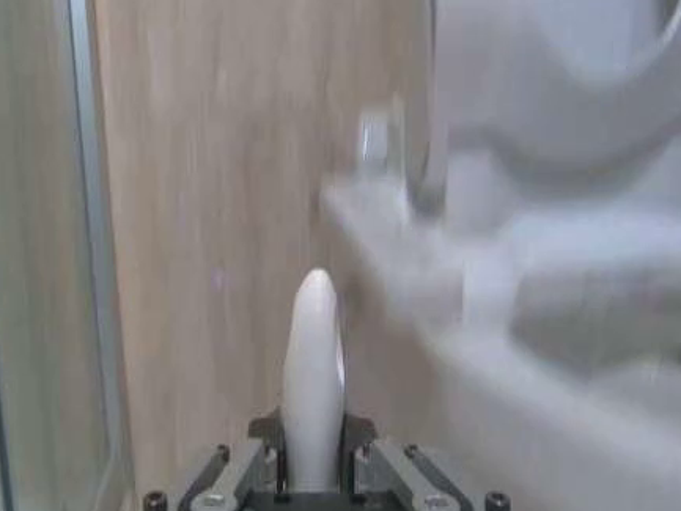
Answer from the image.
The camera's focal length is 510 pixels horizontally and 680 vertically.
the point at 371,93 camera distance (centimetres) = 80.1
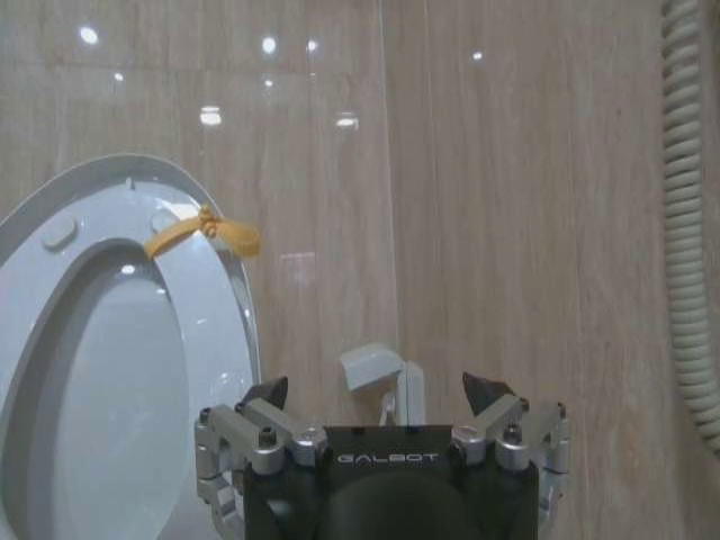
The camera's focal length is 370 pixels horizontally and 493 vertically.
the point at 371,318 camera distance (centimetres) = 77.4
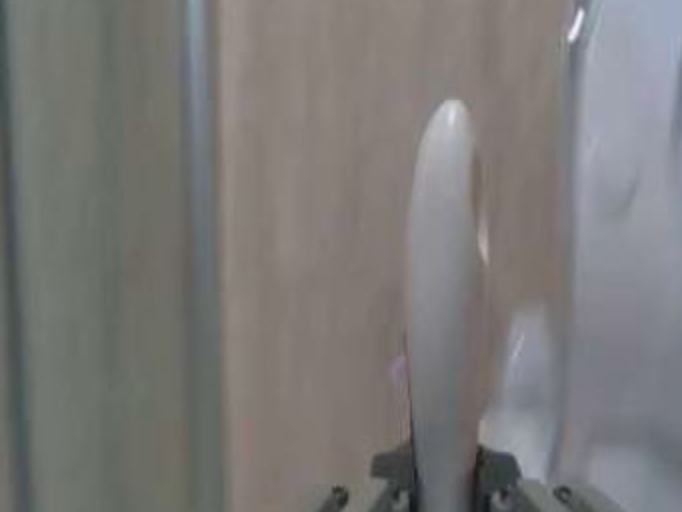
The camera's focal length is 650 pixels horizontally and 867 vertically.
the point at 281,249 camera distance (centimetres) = 83.2
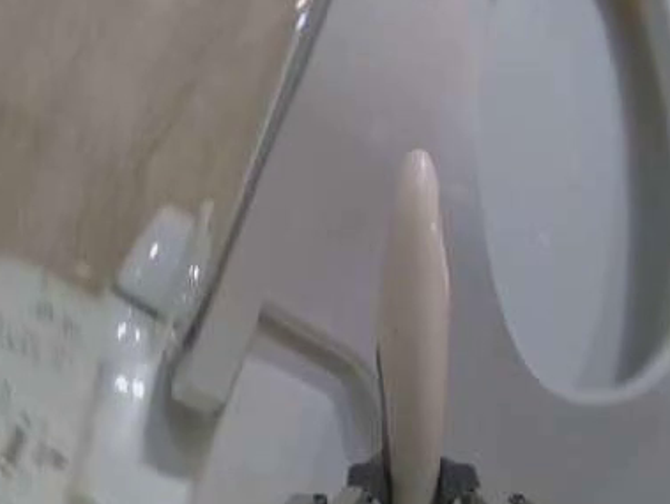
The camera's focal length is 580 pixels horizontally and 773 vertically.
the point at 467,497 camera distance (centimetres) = 15.0
